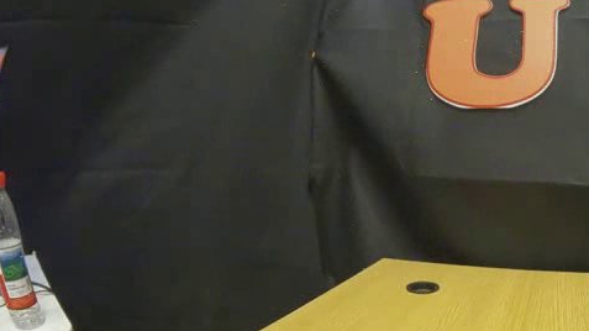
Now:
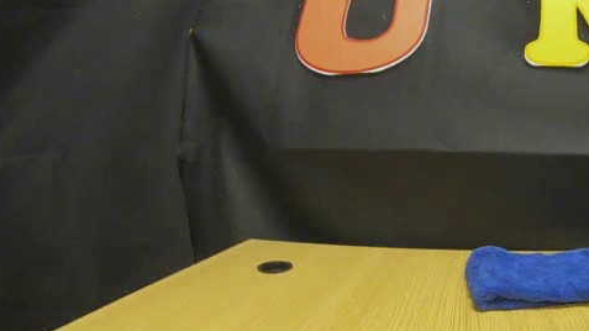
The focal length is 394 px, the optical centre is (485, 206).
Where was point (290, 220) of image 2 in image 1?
[423, 243]
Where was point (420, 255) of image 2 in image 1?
[553, 277]
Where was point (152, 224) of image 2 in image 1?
[279, 240]
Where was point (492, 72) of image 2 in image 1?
out of view
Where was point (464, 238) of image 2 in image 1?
out of view
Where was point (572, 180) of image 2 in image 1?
out of view
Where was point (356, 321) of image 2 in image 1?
out of view
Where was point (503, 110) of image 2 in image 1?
out of view
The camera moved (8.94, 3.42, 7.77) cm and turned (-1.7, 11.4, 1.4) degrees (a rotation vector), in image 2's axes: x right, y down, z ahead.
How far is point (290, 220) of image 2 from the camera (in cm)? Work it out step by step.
In image 1: (423, 243)
Lens distortion: too large to triangulate
Estimated depth ≈ 69.9 cm
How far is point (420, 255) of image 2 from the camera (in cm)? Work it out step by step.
In image 1: (553, 277)
Lens distortion: too large to triangulate
Estimated depth ≈ 63.4 cm
